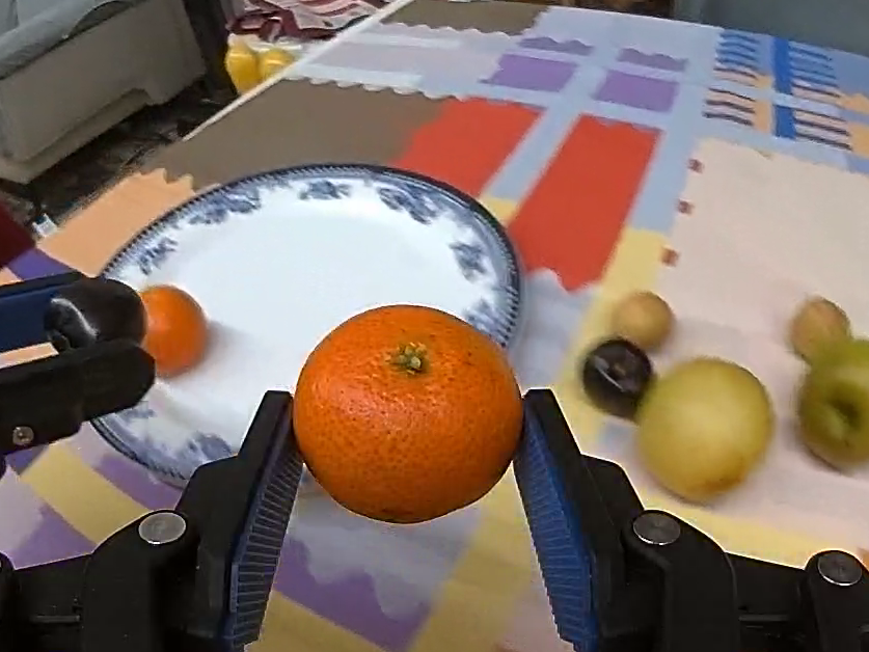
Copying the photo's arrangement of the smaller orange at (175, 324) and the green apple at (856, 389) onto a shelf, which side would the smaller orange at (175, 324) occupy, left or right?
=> left
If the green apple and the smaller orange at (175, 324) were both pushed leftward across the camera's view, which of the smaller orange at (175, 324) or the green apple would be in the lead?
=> the smaller orange
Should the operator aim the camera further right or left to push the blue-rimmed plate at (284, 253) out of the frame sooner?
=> right
